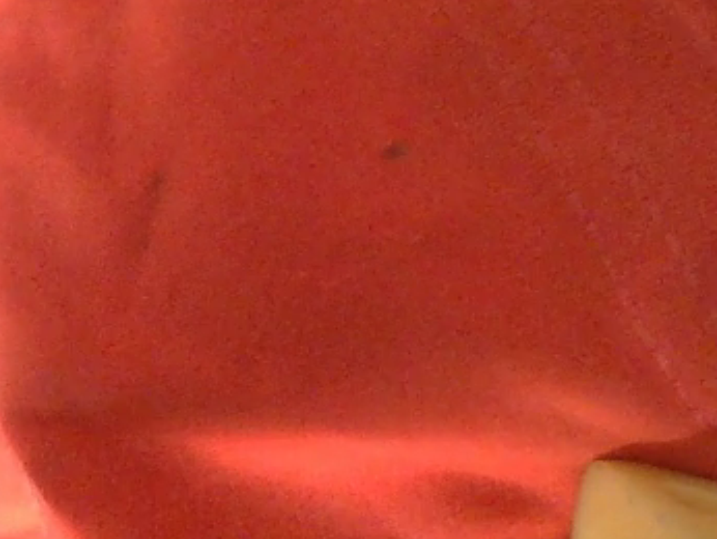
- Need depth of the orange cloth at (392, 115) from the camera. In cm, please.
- 9.9 centimeters
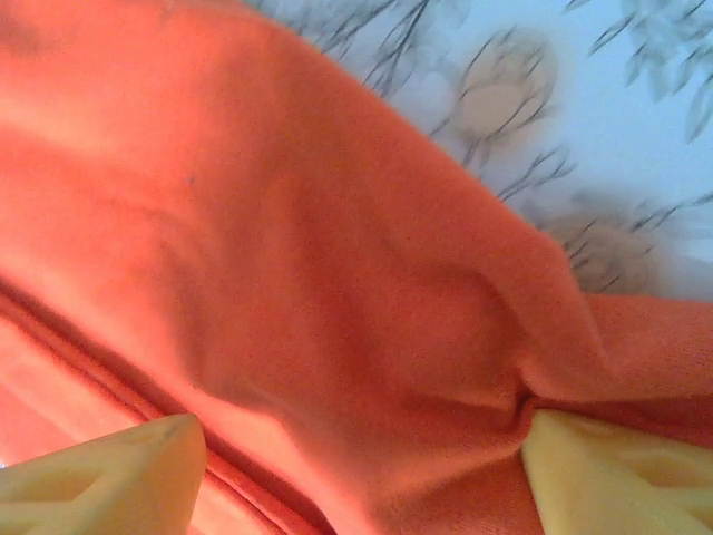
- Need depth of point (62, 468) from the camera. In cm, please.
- 7.0 centimeters
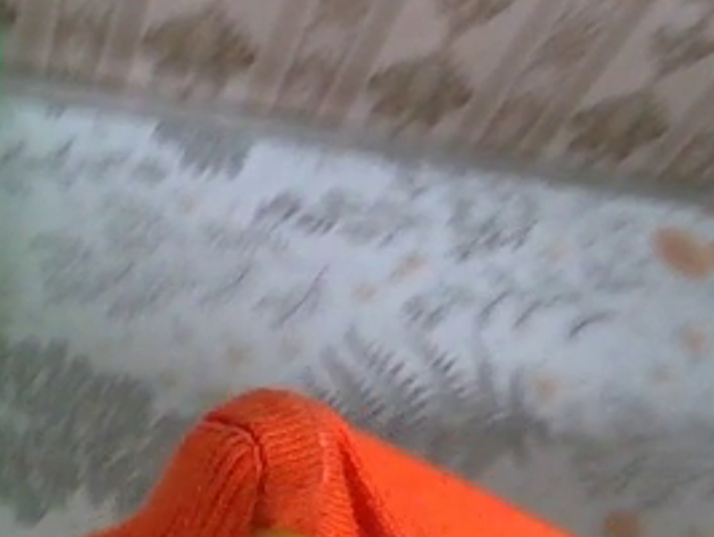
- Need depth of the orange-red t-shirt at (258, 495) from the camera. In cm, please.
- 8.8 centimeters
